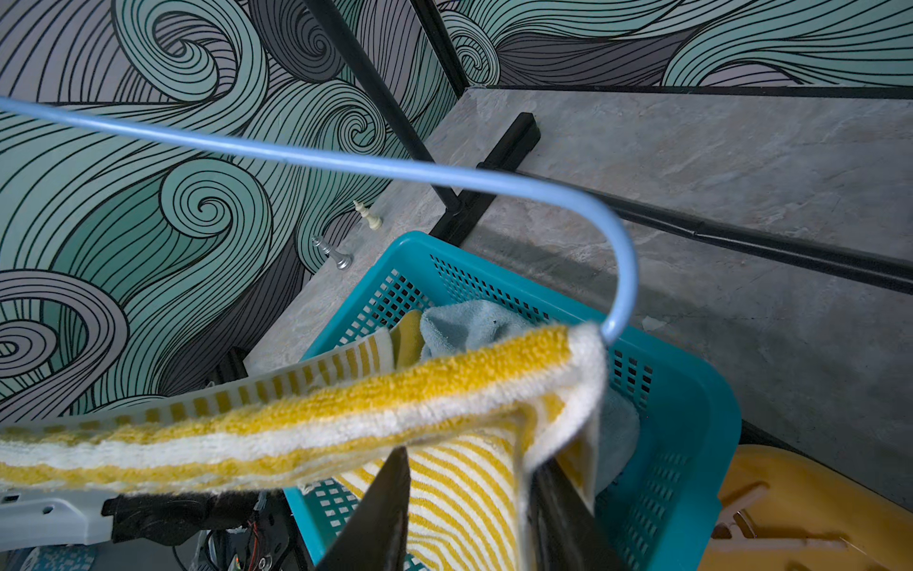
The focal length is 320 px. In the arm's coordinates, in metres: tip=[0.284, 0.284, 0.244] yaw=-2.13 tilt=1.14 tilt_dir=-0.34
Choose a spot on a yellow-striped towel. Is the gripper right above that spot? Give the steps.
Yellow-striped towel: at (483, 411)
Where the gripper would land: (589, 511)
Gap right in the image: about 0.010 m, ignoring height (the point only appears left of the landing spot because of the viewpoint)
Gap up in the image: about 0.010 m
Image right, in the arm's axes = (cos(yaw), sin(yaw)) = (cos(-2.13), sin(-2.13)) = (-0.531, -0.848)
Image up, in the arm's axes = (-sin(yaw), cos(yaw)) = (0.848, -0.531)
Move = gap right * image right + gap up * image up = 0.010 * (-0.531, -0.848) + 0.010 * (0.848, -0.531) = (0.003, -0.014) m
Target = tip + move = (0.284, 0.284) + (0.003, -0.014) = (0.287, 0.270) m
Length of the move = sqrt(0.003^2 + (-0.014)^2) = 0.014 m
Lined up (within 0.02 m)? 0.014 < 0.02, so yes
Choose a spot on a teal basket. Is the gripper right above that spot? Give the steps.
Teal basket: at (657, 508)
Where the gripper would land: (589, 511)
Gap right in the image: about 0.050 m
Gap up in the image: about -0.003 m
Image right, in the arm's axes = (cos(yaw), sin(yaw)) = (cos(-2.13), sin(-2.13)) = (-0.531, -0.848)
Image up, in the arm's axes = (-sin(yaw), cos(yaw)) = (0.848, -0.531)
Move = gap right * image right + gap up * image up = 0.050 * (-0.531, -0.848) + (-0.003) * (0.848, -0.531) = (-0.029, -0.041) m
Target = tip + move = (0.284, 0.284) + (-0.029, -0.041) = (0.255, 0.243) m
Length of the move = sqrt((-0.029)^2 + (-0.041)^2) = 0.050 m
Lined up (within 0.02 m)? 0.050 >= 0.02, so no
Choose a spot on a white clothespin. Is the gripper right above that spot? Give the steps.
White clothespin: at (740, 544)
Where the gripper would land: (589, 511)
Gap right in the image: about 0.095 m
Gap up in the image: about -0.020 m
Image right, in the arm's axes = (cos(yaw), sin(yaw)) = (cos(-2.13), sin(-2.13)) = (-0.531, -0.848)
Image up, in the arm's axes = (-sin(yaw), cos(yaw)) = (0.848, -0.531)
Move = gap right * image right + gap up * image up = 0.095 * (-0.531, -0.848) + (-0.020) * (0.848, -0.531) = (-0.067, -0.070) m
Target = tip + move = (0.284, 0.284) + (-0.067, -0.070) = (0.217, 0.214) m
Length of the move = sqrt((-0.067)^2 + (-0.070)^2) = 0.097 m
Lined up (within 0.02 m)? 0.097 >= 0.02, so no
